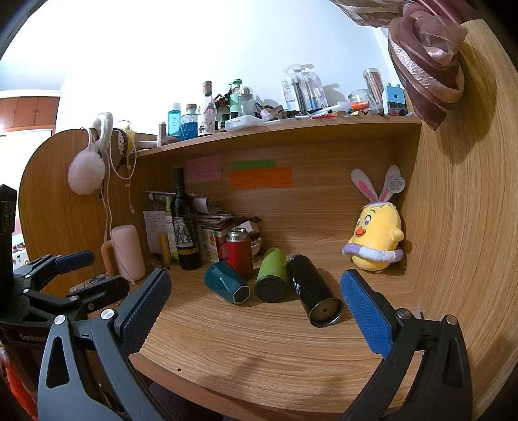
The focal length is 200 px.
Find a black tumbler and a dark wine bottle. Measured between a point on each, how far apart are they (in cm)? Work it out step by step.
Black tumbler: at (324, 309), depth ≈ 29.3 cm
Dark wine bottle: at (182, 208), depth ≈ 53.1 cm
Difference across the image ≈ 36.3 cm
Depth difference = 53.1 - 29.3 = 23.8 cm
Straight-line distance = √(difference across the image² + depth difference²) = √(36.3² + 23.8²) = 43.4 cm
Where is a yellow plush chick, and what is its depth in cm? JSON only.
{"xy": [378, 227], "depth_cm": 40.5}
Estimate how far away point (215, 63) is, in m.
0.61
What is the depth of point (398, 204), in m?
0.46
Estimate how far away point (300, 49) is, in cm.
50.2
